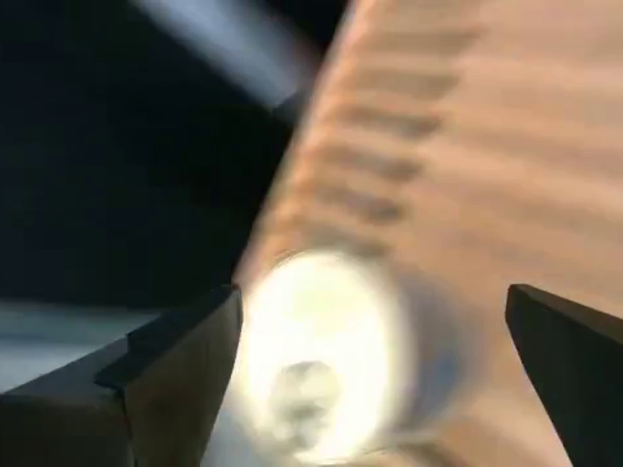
the blurred pale disc near x=323, y=344 L/R of the jaws: left
TCP approach offset of the blurred pale disc near x=323, y=344: 27 mm
Up/down to aim the jaws at the blurred pale disc near x=323, y=344 (camera frame): down
